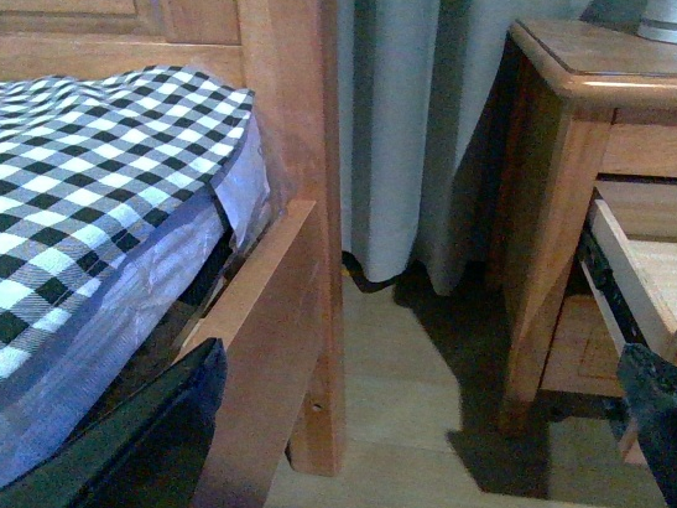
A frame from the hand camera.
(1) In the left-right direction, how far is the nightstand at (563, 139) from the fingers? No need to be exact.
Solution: right 16 cm
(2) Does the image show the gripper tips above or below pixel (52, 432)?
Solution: above
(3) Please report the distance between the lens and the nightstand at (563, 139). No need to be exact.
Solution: 44 cm
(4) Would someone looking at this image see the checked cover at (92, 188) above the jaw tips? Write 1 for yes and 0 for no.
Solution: 1
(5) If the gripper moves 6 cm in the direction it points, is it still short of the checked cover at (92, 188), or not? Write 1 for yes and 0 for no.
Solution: 1
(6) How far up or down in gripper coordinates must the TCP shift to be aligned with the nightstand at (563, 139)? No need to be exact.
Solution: down 6 cm
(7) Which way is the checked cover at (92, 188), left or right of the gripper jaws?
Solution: left
